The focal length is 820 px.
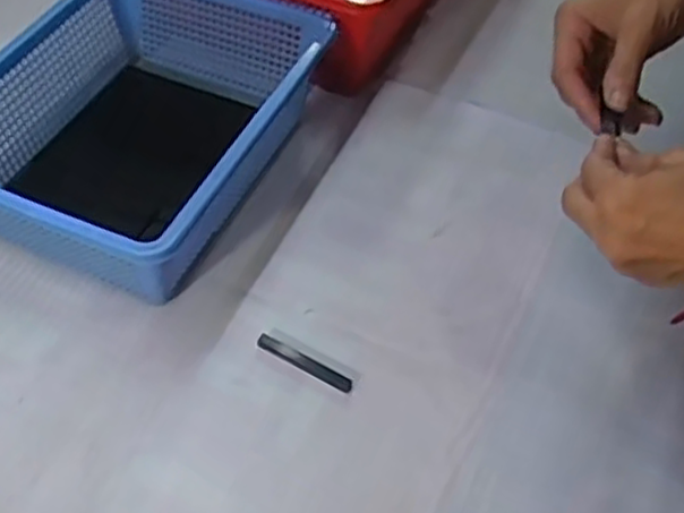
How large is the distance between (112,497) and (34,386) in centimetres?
11.1

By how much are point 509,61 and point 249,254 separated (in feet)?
1.103

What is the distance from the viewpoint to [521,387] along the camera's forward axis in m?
0.585

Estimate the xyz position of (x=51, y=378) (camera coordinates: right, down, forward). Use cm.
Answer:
(-21.5, 9.0, 59.7)

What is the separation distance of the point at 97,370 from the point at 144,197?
0.621 feet

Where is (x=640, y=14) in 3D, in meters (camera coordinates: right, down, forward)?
(0.177, -0.145, 0.500)

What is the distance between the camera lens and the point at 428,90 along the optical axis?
0.820m

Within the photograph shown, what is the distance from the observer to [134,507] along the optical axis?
534 millimetres

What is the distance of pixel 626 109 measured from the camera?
1.621 feet

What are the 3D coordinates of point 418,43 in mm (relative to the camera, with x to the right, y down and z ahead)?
(77, -216, 836)

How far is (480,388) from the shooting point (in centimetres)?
59.2

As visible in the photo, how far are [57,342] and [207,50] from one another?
321 millimetres

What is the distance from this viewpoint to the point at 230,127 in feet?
2.513

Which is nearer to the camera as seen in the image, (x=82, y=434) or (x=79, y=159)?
(x=82, y=434)

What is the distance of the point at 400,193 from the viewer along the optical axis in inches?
28.45

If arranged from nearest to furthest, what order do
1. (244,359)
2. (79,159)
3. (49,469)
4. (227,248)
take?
(49,469) → (244,359) → (227,248) → (79,159)

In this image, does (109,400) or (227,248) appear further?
(227,248)

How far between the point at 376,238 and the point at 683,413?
10.49 inches

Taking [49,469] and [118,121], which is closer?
[49,469]

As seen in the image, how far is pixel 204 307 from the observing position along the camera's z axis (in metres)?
0.633

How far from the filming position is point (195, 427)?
0.577m

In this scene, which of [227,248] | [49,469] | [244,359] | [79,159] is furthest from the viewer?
[79,159]

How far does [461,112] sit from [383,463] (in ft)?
1.209
